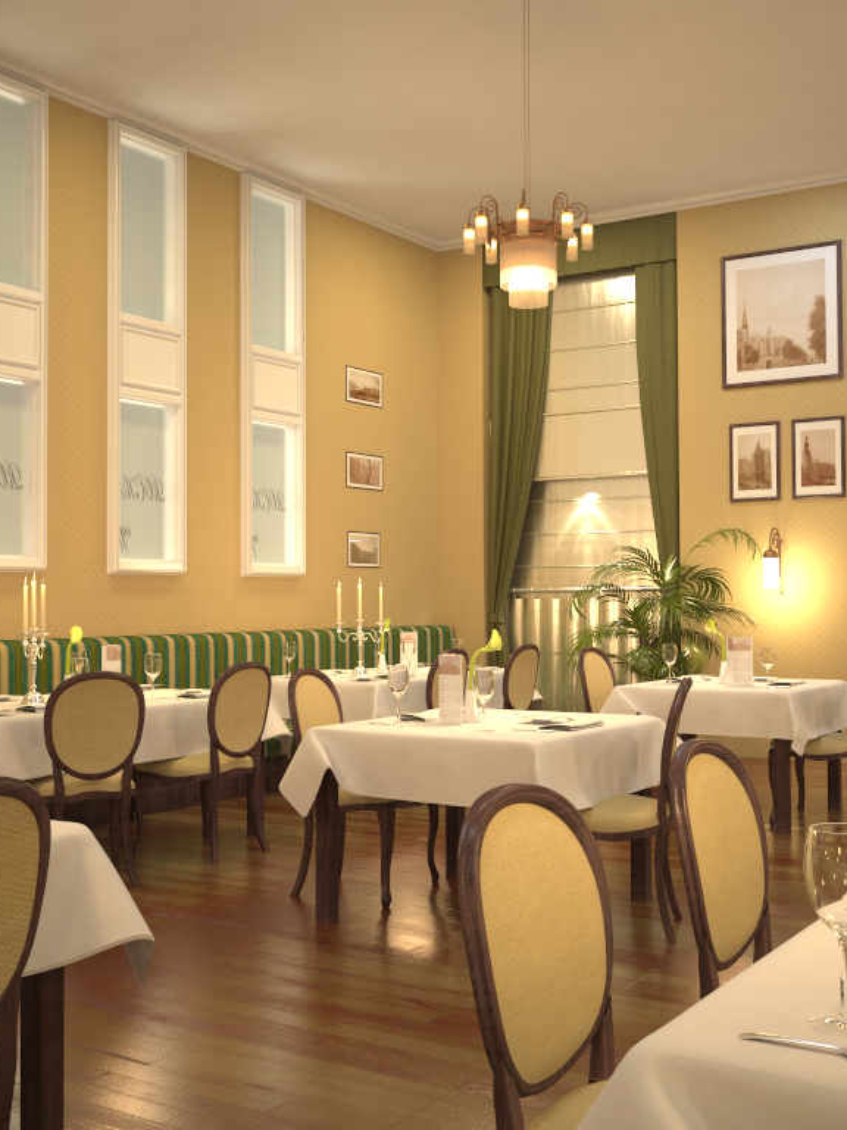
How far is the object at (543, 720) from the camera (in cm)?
522.0
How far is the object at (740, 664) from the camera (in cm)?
739.7
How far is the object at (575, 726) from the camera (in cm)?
503.2
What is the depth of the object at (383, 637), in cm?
888.4
